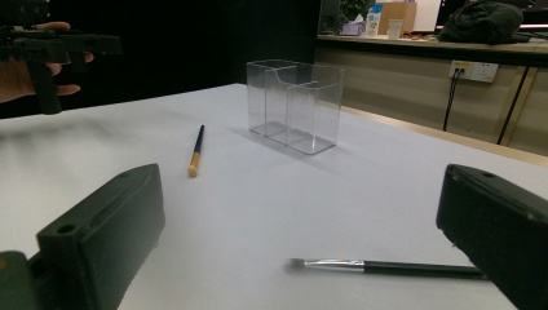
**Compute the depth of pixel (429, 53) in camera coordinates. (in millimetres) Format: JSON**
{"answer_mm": 1283}

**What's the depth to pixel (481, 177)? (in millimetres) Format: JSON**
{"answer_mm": 71}

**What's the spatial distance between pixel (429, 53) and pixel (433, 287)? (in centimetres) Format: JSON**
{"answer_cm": 138.0}

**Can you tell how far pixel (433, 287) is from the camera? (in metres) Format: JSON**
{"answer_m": 0.178}

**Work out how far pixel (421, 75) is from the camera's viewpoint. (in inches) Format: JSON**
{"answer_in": 52.5}

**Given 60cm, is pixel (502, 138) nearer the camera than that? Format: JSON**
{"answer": false}

